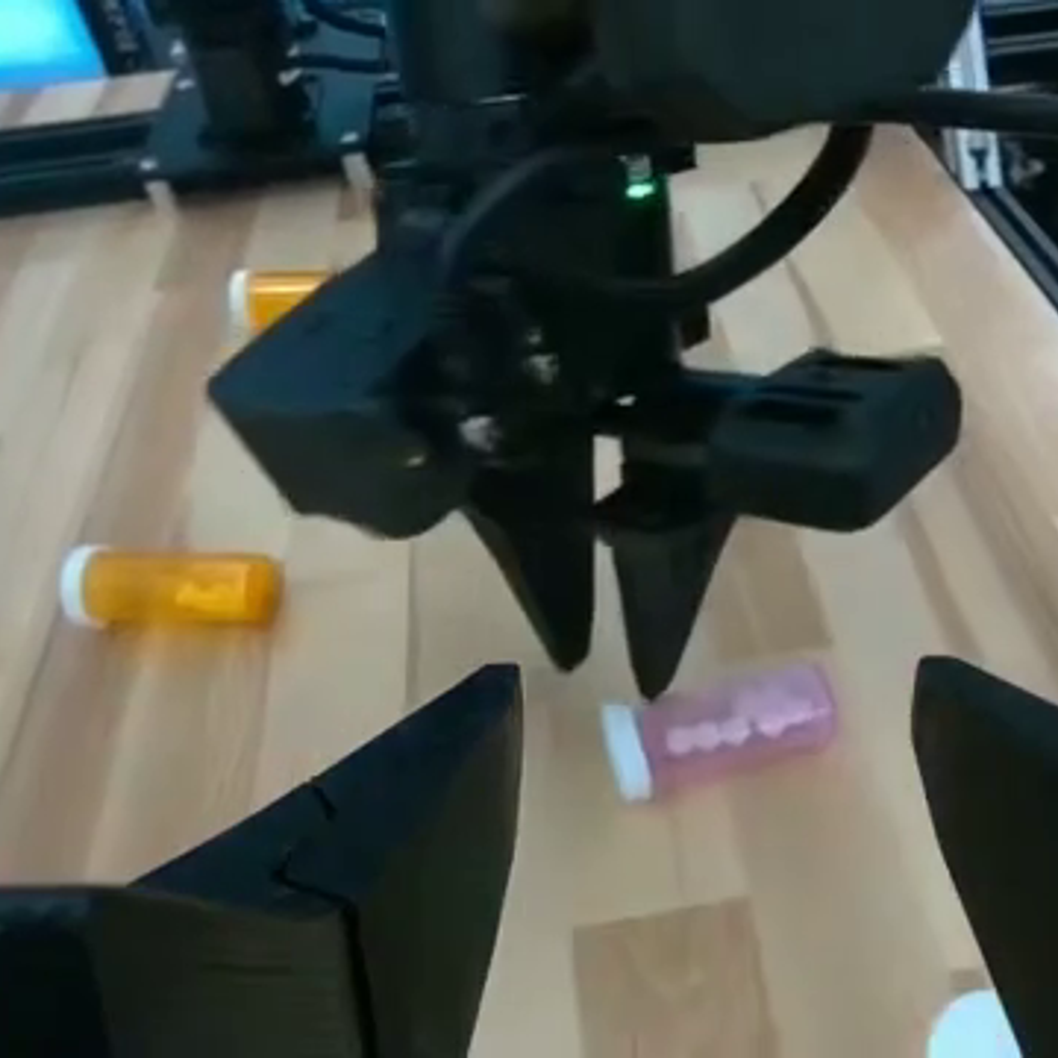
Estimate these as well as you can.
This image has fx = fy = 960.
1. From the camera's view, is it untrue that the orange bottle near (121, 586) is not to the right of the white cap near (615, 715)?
no
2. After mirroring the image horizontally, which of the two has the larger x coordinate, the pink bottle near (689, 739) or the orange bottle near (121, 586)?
the orange bottle
